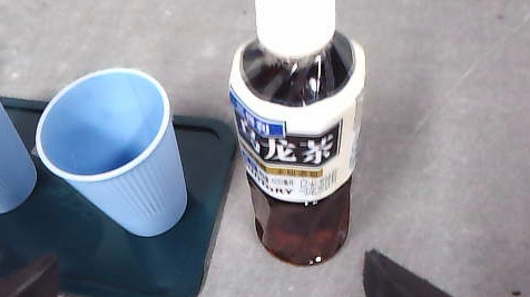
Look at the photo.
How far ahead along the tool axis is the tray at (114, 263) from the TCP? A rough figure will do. About 8 inches
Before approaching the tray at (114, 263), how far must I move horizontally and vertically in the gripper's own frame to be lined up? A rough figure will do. Left: 3 inches, down: 5 inches
